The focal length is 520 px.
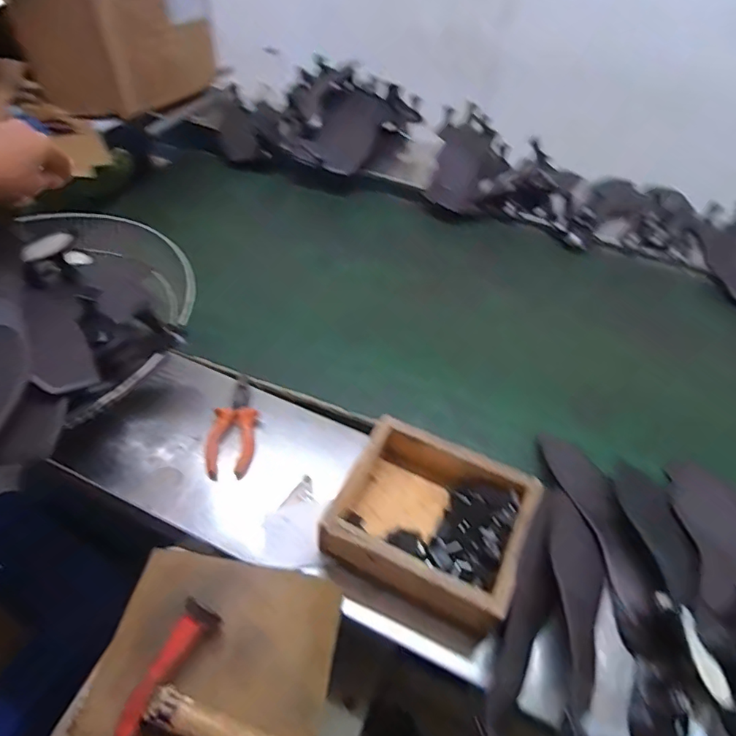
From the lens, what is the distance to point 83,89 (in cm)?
103.7

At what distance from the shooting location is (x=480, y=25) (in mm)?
1725

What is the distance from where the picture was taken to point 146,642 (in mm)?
443

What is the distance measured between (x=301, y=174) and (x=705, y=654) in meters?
0.952

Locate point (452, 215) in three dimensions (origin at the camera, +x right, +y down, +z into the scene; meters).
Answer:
(0.163, -0.295, 1.001)

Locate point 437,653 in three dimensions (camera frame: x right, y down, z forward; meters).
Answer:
(0.066, 0.272, 0.497)

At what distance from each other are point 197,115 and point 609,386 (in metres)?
1.051

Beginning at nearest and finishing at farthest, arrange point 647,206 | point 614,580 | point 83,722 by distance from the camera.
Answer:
point 83,722 → point 614,580 → point 647,206

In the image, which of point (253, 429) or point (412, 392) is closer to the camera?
point (253, 429)

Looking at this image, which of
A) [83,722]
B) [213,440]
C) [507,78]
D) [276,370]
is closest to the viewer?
[83,722]

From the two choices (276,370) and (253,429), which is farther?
(276,370)

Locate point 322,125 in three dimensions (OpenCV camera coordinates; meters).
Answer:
(-0.092, -0.488, 1.049)

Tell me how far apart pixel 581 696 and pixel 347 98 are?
1.098 metres

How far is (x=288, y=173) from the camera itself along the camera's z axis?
3.399 ft

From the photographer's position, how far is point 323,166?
3.353ft

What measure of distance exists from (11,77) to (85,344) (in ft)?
2.570

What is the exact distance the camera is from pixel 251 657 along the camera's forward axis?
1.383ft

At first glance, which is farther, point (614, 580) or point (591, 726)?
point (614, 580)

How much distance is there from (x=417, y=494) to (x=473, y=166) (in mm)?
697

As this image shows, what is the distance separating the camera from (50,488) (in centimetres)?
107.3

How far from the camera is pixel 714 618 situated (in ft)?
1.487

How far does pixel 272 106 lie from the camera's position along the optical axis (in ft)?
3.999

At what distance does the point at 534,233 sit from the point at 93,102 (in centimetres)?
92.7
